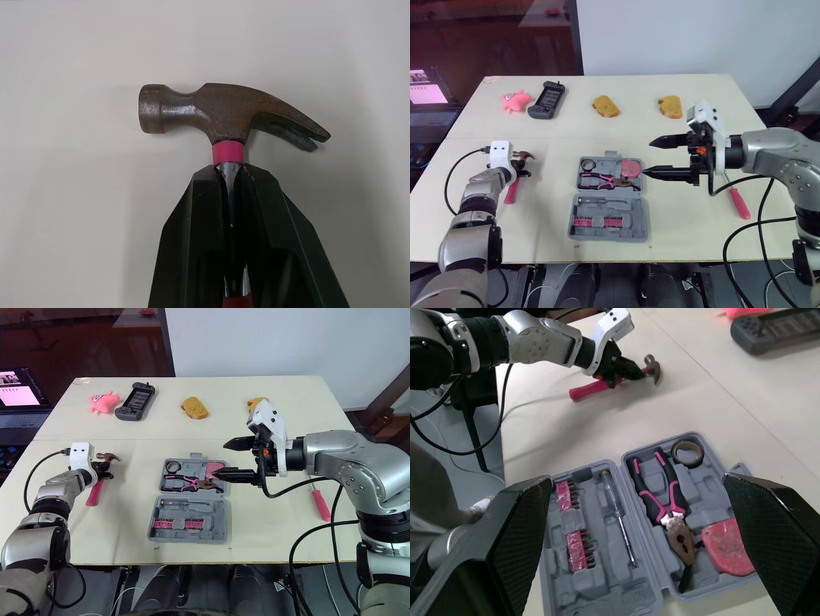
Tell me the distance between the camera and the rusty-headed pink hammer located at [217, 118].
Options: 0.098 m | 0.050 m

0.098 m

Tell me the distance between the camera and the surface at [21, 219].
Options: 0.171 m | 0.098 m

0.098 m

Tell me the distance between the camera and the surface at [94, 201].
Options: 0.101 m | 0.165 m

0.101 m

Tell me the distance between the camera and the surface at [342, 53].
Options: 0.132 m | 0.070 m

0.132 m

